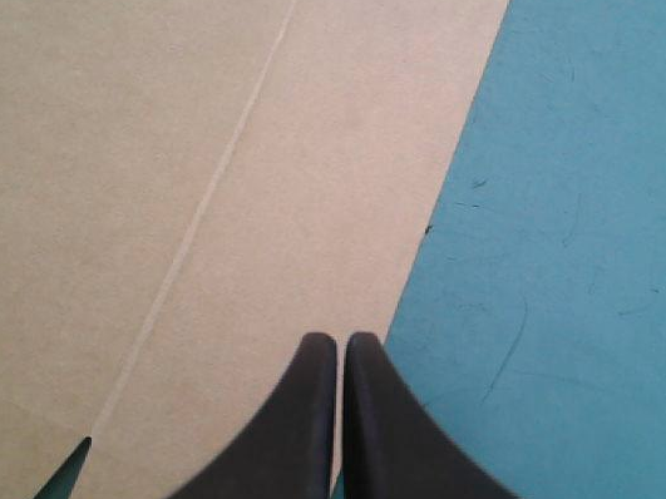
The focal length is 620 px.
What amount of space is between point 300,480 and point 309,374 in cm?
2.8

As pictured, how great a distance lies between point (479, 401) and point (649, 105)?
0.542 feet

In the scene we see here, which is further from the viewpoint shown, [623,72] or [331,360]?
[623,72]

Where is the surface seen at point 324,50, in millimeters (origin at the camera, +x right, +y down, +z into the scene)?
(-4, -100, 308)

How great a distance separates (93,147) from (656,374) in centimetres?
27.8

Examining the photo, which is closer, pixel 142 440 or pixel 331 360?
pixel 331 360

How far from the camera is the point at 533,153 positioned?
297 mm

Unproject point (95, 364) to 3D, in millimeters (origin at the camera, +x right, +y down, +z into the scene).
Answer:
(-105, 50, 278)

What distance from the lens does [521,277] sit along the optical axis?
0.936 feet

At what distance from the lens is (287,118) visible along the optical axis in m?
0.302

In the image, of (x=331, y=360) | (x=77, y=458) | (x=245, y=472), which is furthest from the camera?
(x=77, y=458)

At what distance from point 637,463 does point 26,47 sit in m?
0.342

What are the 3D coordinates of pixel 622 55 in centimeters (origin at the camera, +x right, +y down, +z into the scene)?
(14.4, -9.7, 30.6)

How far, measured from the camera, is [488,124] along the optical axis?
0.984 ft

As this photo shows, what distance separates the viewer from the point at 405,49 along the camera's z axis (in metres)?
0.308

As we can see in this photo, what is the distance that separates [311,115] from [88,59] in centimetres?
11.6

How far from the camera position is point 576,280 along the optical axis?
285 mm

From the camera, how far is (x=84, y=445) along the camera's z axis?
26.9 centimetres

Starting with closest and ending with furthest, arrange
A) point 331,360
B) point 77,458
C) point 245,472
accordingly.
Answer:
point 245,472 < point 331,360 < point 77,458

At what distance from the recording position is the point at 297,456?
7.8cm

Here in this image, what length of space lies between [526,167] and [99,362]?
0.215 meters

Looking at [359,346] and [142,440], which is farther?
[142,440]

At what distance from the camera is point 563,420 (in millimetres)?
273
